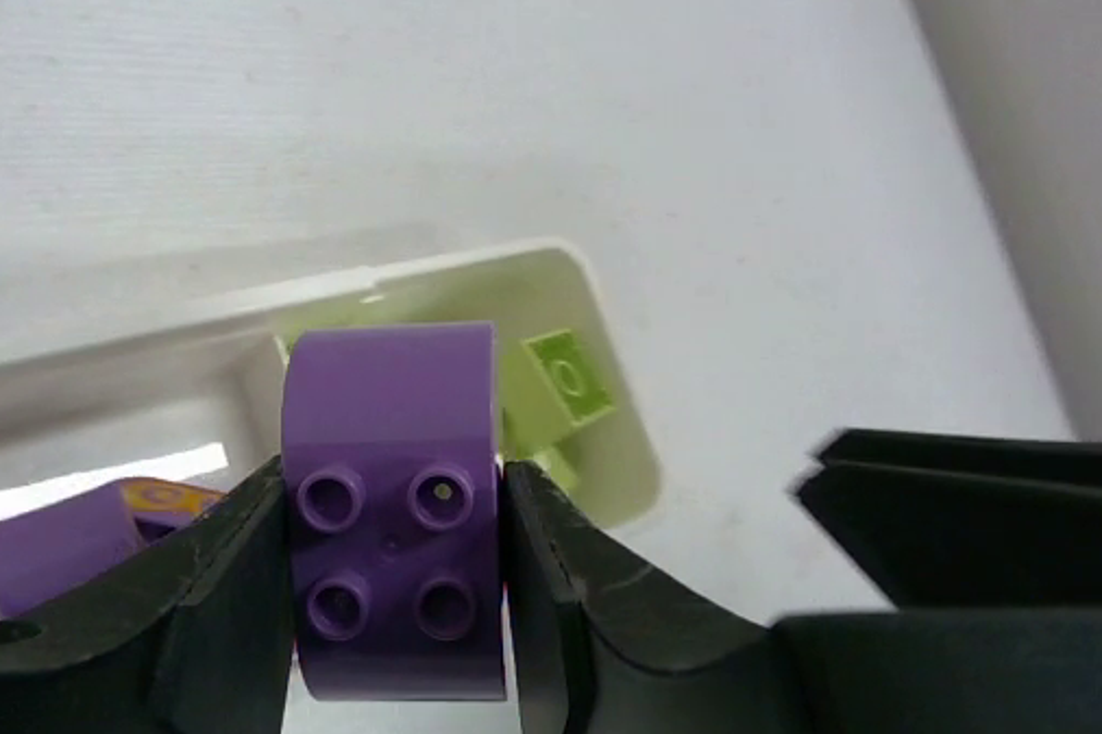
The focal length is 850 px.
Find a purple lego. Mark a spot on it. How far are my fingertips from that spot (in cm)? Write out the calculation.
Where the fingertips would meet: at (417, 477), depth ≈ 14.9 cm
Purple lego: at (390, 475), depth ≈ 12.6 cm
Ahead = object depth − fingertip depth = 12.6 − 14.9 = -2.3 cm
Right of the fingertips ≈ -0.3 cm
Down from the fingertips ≈ -0.3 cm
Straight-line distance = √(ahead² + right² + down²) = √((-2.3)² + (-0.3)² + (-0.3)²) = 2.3 cm
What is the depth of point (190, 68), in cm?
29.6
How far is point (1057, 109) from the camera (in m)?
0.584
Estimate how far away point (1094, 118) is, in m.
0.567
